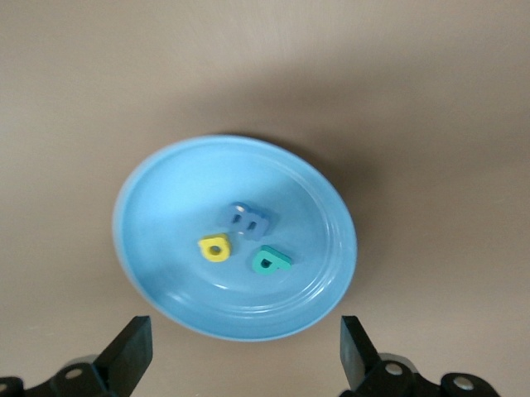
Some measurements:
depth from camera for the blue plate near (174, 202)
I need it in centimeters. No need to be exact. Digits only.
26
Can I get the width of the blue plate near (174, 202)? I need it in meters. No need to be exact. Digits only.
0.20
